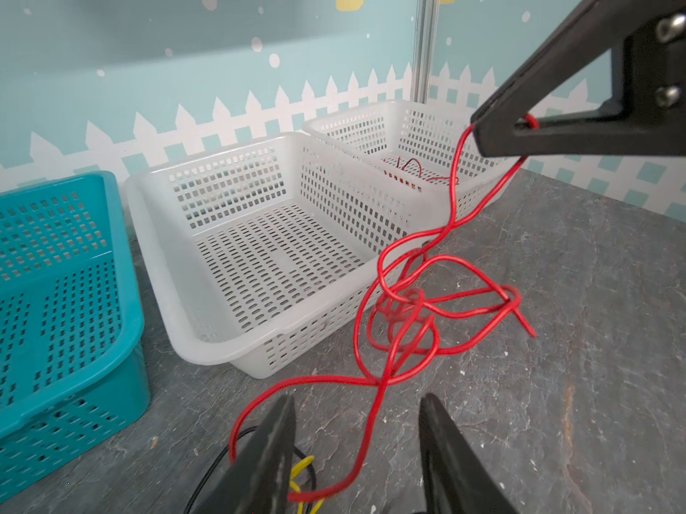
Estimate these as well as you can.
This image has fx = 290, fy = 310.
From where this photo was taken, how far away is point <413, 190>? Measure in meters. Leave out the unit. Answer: 0.322
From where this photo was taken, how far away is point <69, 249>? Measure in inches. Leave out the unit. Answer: 16.4
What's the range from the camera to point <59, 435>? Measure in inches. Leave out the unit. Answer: 8.5
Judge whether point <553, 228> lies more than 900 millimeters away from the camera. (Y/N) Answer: N
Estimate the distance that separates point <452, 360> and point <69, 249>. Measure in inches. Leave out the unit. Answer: 20.4
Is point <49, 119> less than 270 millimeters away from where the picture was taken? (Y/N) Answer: N
